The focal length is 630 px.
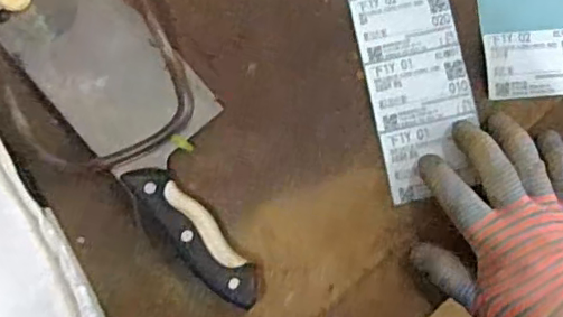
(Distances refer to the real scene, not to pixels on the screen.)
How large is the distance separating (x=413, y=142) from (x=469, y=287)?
4.11 inches

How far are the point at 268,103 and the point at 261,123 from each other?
0.015 m

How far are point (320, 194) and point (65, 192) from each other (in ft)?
0.573

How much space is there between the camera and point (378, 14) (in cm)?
45.3

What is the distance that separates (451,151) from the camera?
43.5 cm

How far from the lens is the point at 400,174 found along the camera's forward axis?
1.455 ft

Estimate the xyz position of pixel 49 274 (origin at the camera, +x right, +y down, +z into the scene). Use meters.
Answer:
(-0.118, 0.059, 0.378)

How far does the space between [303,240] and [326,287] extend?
0.035m

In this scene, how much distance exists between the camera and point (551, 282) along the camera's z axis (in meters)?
0.383

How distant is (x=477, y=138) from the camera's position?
414 mm

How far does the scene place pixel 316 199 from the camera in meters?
0.458

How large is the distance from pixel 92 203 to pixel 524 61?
12.56 inches

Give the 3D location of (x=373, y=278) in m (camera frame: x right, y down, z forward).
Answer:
(0.065, 0.081, 0.442)

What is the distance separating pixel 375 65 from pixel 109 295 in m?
0.241

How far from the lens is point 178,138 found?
466mm

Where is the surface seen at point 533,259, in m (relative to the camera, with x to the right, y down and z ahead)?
(0.157, 0.064, 0.383)

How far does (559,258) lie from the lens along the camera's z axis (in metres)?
0.388

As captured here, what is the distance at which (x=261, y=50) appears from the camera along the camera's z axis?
1.542 feet
